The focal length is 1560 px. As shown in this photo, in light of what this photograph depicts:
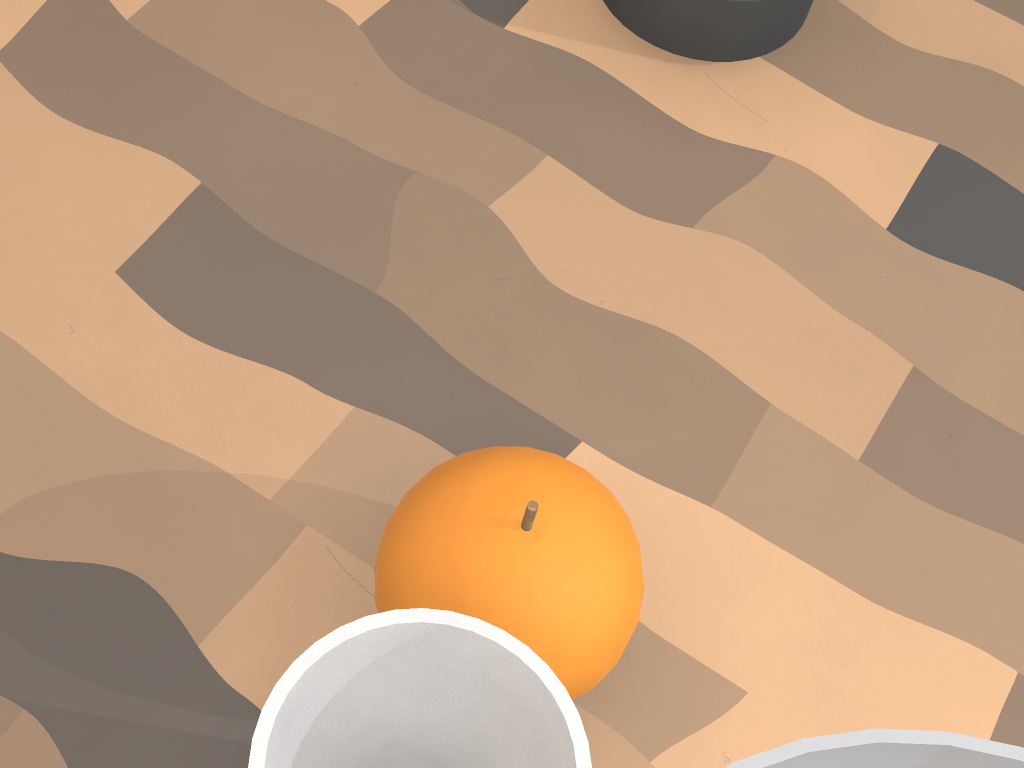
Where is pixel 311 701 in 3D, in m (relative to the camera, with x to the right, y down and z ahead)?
(-0.040, 0.064, 0.313)

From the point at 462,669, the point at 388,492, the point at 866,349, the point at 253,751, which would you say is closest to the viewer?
the point at 253,751

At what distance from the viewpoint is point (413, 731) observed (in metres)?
0.348

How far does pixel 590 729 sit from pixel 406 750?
0.052 m

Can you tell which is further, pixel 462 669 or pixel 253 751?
pixel 462 669

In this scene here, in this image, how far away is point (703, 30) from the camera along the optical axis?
48.8 centimetres

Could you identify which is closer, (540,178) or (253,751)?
(253,751)

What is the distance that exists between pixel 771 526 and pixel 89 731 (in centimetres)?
18.3

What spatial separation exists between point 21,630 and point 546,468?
0.135 metres

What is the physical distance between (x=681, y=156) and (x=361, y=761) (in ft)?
0.722

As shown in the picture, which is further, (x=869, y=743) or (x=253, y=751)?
(x=869, y=743)

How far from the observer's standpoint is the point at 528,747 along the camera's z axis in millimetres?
323

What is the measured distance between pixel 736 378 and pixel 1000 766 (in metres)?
0.145

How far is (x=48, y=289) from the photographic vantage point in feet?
1.404

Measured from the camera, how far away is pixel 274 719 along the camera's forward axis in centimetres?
29.6

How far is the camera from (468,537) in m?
0.343

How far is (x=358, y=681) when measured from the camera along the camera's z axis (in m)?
0.323

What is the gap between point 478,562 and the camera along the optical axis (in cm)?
34.0

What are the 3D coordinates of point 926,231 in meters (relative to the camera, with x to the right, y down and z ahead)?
(0.128, -0.047, 0.480)

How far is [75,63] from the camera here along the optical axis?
470mm

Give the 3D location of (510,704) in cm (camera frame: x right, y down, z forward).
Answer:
(0.0, 6.6, 32.2)

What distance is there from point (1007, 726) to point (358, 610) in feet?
0.553

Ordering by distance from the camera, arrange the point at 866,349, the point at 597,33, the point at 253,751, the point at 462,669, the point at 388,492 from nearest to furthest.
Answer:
the point at 253,751
the point at 462,669
the point at 388,492
the point at 866,349
the point at 597,33
